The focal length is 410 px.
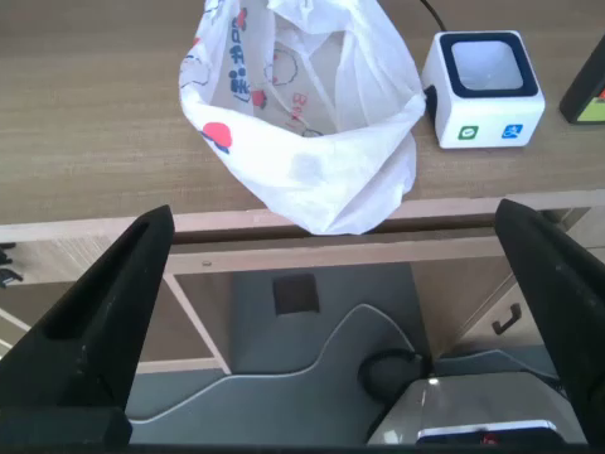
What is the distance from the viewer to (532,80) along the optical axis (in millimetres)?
415

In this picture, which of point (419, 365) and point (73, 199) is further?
point (419, 365)

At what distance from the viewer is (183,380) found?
3.254 ft

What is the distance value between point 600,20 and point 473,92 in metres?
0.351

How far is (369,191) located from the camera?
0.369m

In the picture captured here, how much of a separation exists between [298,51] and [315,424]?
0.794 metres

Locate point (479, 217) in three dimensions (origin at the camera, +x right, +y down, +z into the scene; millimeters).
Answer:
(210, -11, 494)

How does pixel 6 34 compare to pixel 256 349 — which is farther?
pixel 256 349

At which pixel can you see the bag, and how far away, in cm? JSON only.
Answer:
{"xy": [306, 114], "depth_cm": 46.7}

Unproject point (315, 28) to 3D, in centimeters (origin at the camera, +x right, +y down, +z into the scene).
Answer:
(1.8, -25.6, 53.8)

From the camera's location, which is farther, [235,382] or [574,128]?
[235,382]

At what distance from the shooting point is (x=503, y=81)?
1.360ft

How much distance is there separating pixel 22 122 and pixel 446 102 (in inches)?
18.10

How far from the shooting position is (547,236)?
111 mm

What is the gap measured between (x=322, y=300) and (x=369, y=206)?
762 mm

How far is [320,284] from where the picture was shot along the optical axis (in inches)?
44.15

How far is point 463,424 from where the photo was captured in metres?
0.793

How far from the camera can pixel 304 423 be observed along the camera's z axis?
3.097 feet
